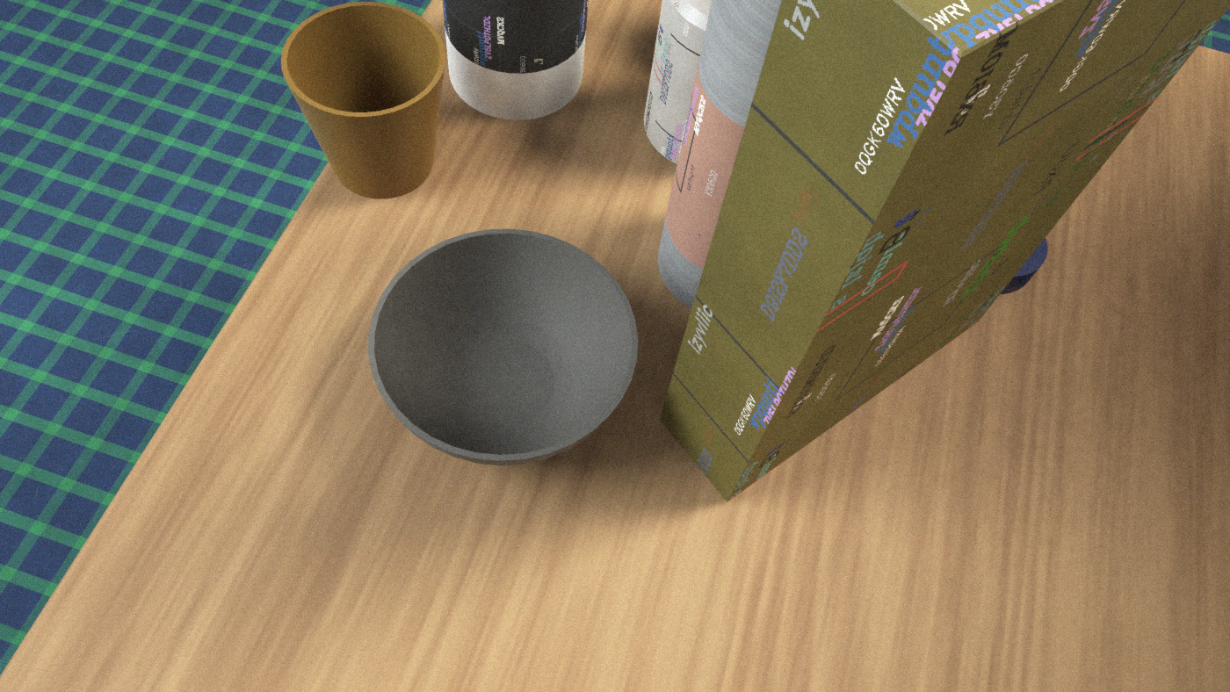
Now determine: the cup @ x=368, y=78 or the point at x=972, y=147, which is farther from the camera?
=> The cup @ x=368, y=78.
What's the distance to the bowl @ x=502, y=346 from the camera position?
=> 20.4in.
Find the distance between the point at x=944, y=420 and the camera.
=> 20.6in.
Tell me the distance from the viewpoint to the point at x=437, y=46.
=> 20.5in.
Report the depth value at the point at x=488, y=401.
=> 19.7in.
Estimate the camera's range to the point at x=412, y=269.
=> 19.1in.
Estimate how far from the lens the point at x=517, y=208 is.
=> 22.5in.
